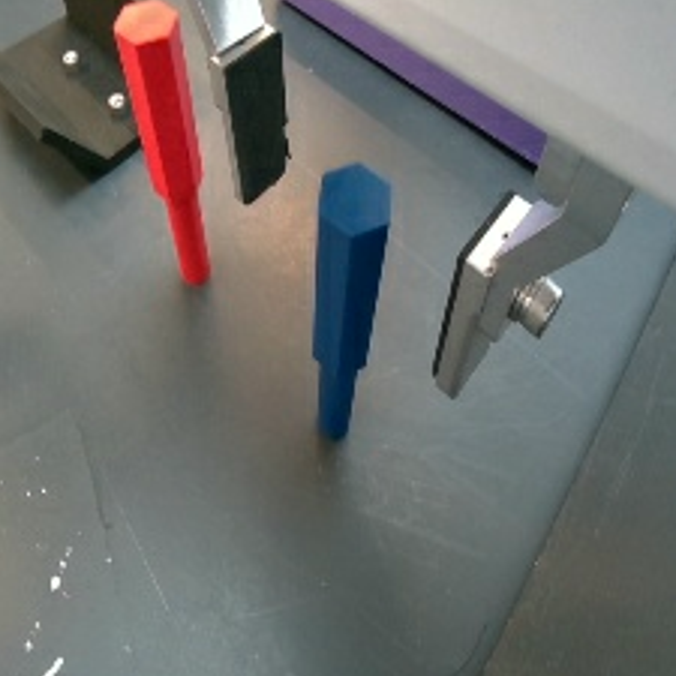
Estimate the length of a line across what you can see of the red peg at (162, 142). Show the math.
True size ≈ 2.1 cm
Endpoints: (142, 146), (195, 138)
Apparent size = sqrt((195 - 142)^2 + (146 - 138)^2) = 54 px
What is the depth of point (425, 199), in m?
0.276
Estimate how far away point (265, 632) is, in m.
0.176
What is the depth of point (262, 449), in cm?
20.7
